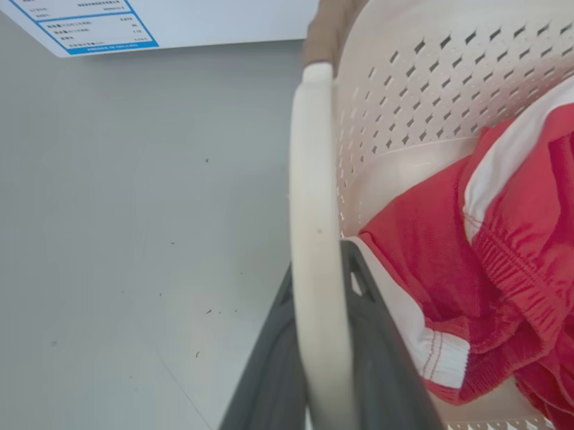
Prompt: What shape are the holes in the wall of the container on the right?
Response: Small, elongated ovals

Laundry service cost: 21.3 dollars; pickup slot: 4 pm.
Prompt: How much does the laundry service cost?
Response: 21.3 dollars

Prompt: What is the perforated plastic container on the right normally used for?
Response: It is normally used for holding laundry or other household items.

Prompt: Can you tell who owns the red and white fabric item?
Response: No, the photo can't show its owner.

Prompt: Depth estimate for the blue-bordered white label near (75, 5), please. Answer in cm. Roughly is fine. Tell me briefly.
Response: 22 cm.

